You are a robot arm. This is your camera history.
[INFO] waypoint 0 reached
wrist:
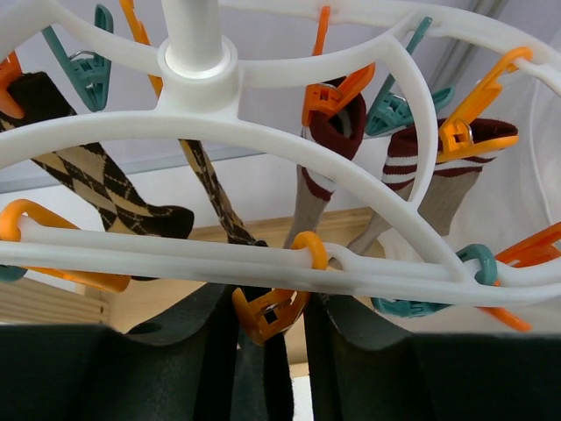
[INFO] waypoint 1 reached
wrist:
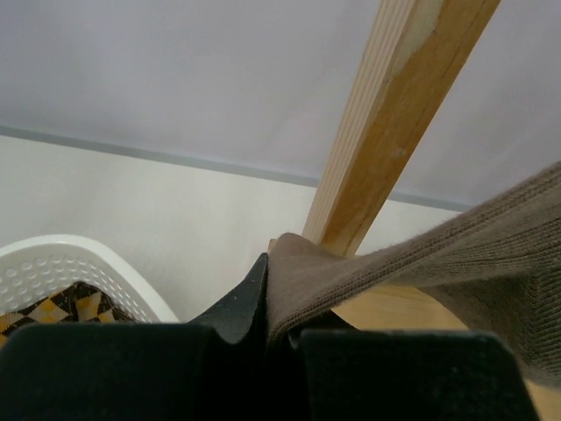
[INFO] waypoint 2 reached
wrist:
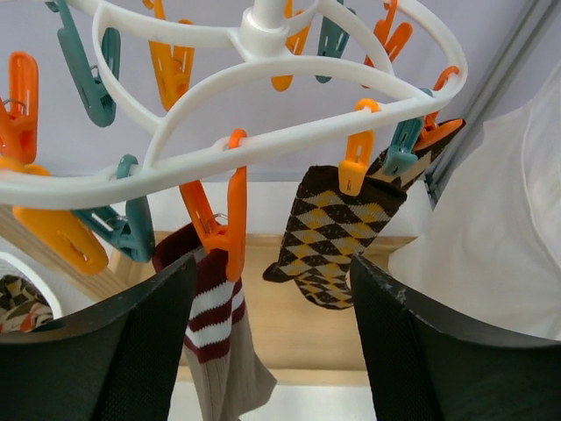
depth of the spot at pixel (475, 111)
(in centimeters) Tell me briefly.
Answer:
About 60.0 centimeters.
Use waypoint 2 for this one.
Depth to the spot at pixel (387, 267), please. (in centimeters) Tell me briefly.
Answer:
62.1 centimeters or so.
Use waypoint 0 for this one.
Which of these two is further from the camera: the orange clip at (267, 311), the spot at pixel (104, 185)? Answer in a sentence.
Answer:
I think the spot at pixel (104, 185).
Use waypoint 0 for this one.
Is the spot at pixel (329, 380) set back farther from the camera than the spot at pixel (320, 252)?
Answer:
no
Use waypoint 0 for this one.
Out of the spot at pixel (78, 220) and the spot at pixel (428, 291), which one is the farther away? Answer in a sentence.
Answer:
The farther one is the spot at pixel (78, 220).
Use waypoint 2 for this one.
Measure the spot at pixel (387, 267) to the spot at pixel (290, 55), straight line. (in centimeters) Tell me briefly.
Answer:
Somewhere around 51.9 centimeters.
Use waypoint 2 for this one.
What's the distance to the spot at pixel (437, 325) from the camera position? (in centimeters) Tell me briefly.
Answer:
Estimated at 7.7 centimeters.
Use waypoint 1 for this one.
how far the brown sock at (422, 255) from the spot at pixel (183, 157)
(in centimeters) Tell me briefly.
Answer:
49.9 centimeters or so.
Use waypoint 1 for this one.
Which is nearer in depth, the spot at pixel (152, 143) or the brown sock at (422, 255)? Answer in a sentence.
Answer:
It looks like the brown sock at (422, 255) is nearer.
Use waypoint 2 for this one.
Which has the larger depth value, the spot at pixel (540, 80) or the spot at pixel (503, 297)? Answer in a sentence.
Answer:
The spot at pixel (540, 80) is the farther one.
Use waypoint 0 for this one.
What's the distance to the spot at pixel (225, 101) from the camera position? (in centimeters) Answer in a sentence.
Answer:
It's about 10.6 centimeters away.
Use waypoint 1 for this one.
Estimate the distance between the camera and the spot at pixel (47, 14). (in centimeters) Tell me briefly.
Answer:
Somewhere near 39.6 centimeters.
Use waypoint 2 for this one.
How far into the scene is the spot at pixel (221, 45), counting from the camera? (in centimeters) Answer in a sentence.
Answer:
I'd say 17.3 centimeters.
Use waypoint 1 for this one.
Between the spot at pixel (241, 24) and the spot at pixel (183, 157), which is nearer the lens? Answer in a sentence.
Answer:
It's the spot at pixel (241, 24).
